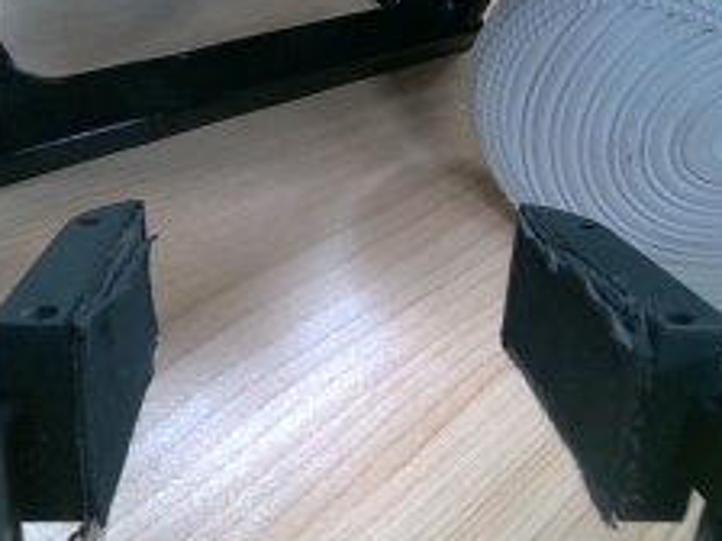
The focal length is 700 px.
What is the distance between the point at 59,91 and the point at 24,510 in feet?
0.599

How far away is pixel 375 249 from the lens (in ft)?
0.841

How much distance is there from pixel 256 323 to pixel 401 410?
0.173 feet

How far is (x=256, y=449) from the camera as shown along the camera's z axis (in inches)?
7.67

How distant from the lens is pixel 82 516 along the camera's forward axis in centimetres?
7.9

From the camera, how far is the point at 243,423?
19.7 centimetres

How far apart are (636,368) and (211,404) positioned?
0.139m

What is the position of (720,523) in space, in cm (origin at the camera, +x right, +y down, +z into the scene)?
(3.7, 2.6, 7.7)

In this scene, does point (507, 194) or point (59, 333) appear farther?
point (507, 194)

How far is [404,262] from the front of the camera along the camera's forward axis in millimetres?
259

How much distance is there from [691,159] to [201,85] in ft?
0.569

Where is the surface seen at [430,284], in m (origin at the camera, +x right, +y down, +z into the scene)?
(0.024, 0.005, 0.258)

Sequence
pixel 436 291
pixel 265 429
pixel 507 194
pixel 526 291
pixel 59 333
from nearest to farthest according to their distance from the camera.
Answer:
pixel 59 333, pixel 526 291, pixel 265 429, pixel 436 291, pixel 507 194

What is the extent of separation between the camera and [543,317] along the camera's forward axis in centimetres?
10.4

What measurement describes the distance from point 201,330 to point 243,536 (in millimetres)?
61

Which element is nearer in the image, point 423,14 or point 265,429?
point 265,429

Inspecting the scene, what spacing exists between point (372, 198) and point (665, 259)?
0.113m

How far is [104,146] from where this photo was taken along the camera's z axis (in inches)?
8.98

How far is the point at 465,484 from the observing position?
21.6 centimetres

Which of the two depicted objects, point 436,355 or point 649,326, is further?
point 436,355

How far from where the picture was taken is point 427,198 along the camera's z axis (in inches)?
11.18

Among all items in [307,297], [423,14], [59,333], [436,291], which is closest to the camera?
[59,333]

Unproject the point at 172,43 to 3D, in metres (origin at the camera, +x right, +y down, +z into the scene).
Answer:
(-0.076, -0.092, 0.276)
